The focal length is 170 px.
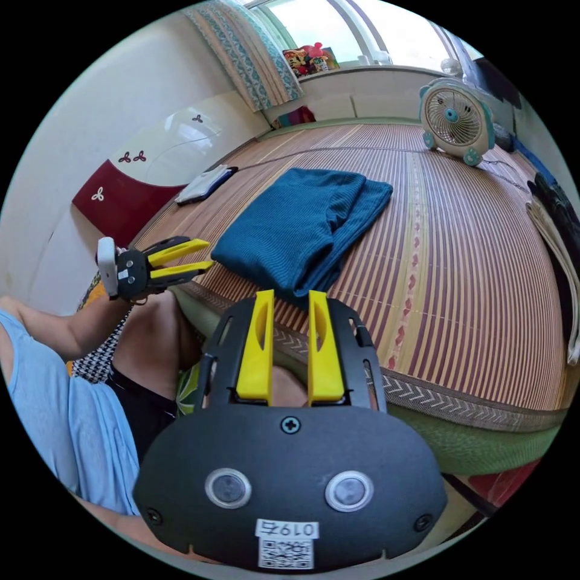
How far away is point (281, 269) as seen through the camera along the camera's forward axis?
0.24m

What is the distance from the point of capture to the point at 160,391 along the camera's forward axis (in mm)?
337

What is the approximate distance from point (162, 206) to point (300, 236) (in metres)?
1.25

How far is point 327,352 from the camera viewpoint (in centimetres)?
7.6

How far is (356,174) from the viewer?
0.32m

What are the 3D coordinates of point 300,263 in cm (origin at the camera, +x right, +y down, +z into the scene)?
(1.5, -4.4, 23.3)

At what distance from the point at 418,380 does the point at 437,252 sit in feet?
0.64

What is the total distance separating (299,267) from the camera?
0.23 meters

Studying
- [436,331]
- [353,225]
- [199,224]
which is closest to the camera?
[436,331]

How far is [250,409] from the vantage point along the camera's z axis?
0.05m

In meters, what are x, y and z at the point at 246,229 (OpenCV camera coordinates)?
(-0.094, -0.141, 0.341)

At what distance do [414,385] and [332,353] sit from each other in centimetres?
15.9

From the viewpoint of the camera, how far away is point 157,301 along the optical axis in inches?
16.31

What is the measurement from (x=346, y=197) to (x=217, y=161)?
1435mm

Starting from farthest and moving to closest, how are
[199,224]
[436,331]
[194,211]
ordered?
[194,211]
[199,224]
[436,331]

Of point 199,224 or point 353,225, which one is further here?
point 199,224

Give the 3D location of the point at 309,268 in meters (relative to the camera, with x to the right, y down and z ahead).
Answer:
(0.029, -0.038, 0.241)

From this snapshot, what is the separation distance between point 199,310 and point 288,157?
0.77m

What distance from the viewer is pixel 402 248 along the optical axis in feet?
0.78

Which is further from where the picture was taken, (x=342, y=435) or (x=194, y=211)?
(x=194, y=211)

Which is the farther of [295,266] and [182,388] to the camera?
[182,388]

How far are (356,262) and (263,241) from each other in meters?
0.17

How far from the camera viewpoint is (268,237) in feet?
1.00
